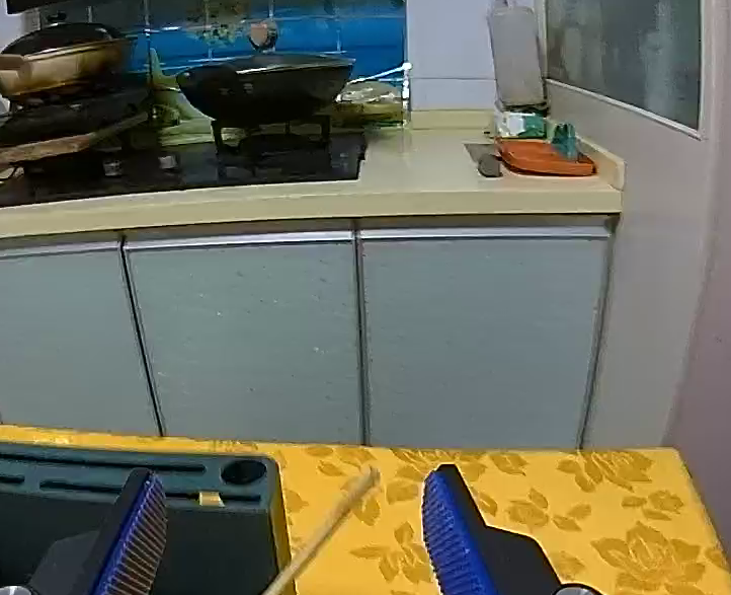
Which is nearer in depth, the surface at <455, 328> or the surface at <272, 142>? -> surface at <455, 328>
If you measured from the camera, would the surface at <447, 157> or the surface at <584, 244> be closer? -> surface at <584, 244>
At what distance from the camera does the surface at <66, 0> appear in cm? Number only. -> 114.6
Less than 50 cm from the camera: is that where the surface at <466, 437> is? True or false? -> False
